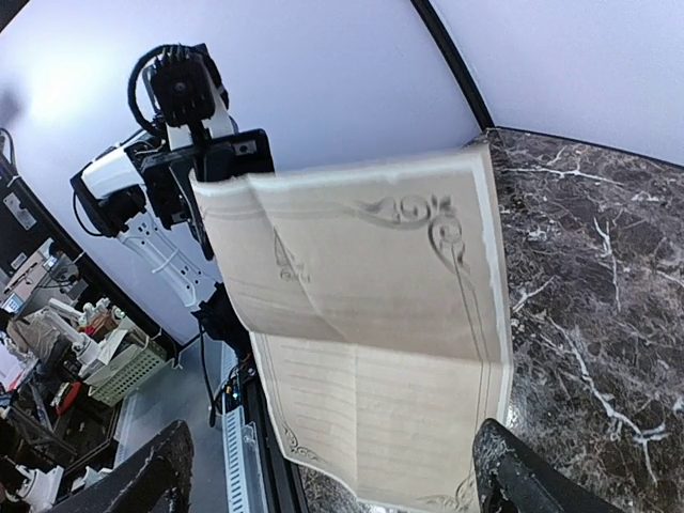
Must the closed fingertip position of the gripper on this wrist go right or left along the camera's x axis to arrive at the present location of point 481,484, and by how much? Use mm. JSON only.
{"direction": "right", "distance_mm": 42}

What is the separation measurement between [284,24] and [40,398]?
372.1 centimetres

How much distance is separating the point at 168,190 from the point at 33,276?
4609mm

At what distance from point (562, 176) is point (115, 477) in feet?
2.205

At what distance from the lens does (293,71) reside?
0.726 metres

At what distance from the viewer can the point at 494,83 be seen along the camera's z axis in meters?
0.738

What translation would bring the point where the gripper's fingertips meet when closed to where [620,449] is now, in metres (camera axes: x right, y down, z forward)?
(0.255, 0.118, 0.130)

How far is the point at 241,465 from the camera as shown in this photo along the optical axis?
47.2cm

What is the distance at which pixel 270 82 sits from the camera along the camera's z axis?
0.724 m

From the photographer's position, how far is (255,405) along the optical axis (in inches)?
22.24

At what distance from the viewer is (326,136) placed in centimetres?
80.0

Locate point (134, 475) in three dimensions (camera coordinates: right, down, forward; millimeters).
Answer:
(-44, 48, 63)

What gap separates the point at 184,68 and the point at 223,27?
1.982 ft

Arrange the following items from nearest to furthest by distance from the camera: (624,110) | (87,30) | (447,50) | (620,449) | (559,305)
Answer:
1. (620,449)
2. (559,305)
3. (624,110)
4. (87,30)
5. (447,50)

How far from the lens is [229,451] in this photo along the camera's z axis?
20.04 inches

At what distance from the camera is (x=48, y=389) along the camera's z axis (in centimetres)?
262.3

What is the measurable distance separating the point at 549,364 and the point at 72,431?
407.6cm

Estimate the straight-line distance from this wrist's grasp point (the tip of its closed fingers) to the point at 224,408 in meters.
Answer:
0.584

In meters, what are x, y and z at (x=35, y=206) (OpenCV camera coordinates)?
(-0.688, -0.117, 0.654)

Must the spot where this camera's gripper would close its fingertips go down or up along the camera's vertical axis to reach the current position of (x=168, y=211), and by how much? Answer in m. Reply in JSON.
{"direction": "up", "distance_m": 0.089}

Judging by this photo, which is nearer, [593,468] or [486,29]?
[593,468]

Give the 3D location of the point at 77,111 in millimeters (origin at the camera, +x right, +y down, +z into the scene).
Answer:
(-558, -319, 626)

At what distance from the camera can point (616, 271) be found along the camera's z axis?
35.2cm

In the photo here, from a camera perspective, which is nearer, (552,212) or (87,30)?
(552,212)

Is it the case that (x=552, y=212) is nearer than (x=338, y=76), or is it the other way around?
(x=552, y=212)

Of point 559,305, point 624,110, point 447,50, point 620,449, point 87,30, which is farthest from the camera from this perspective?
point 447,50

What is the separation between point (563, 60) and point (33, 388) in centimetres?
417.4
